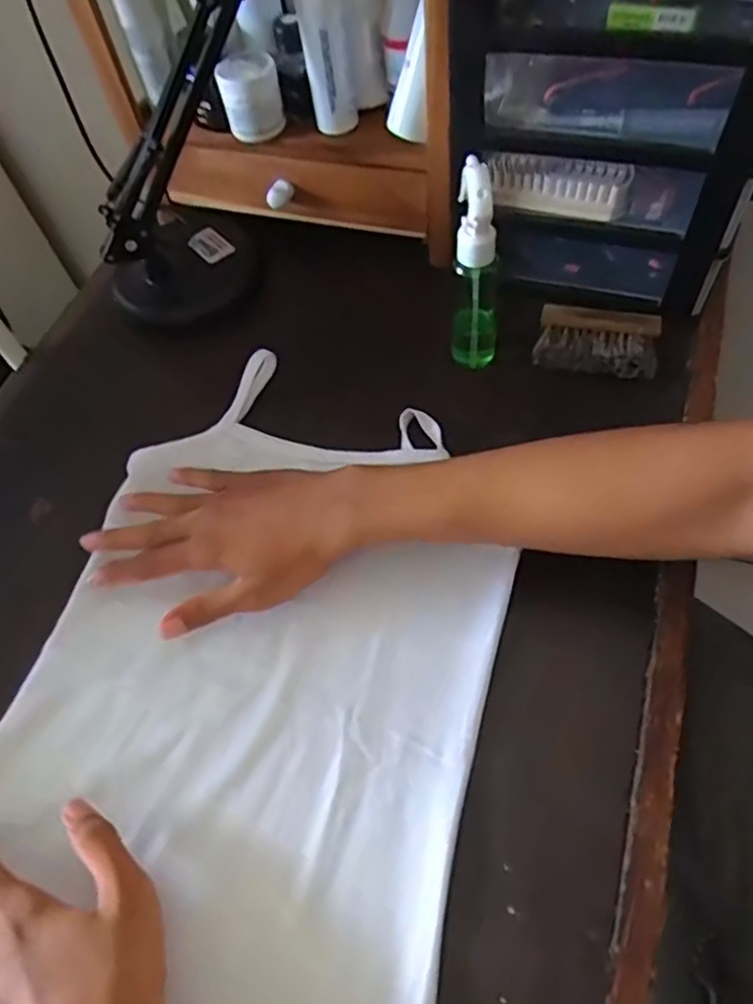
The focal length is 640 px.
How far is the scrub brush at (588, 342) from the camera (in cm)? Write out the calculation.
Edge pixels: (533, 346), (657, 360)
Real size across the view ~ 10.1 cm
Size in the image = sqrt((657 - 533)**2 + (360 - 346)**2) = 125 px
Depth = focal length * real size / size in the image = 640 * 10.1 / 125 = 51.7 cm
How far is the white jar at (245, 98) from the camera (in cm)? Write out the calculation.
Edge pixels: (239, 52), (263, 143)
Real size across the view ~ 8.0 cm
Size in the image = sqrt((263 - 239)**2 + (143 - 52)**2) = 94 px
Depth = focal length * real size / size in the image = 640 * 8.0 / 94 = 54.5 cm
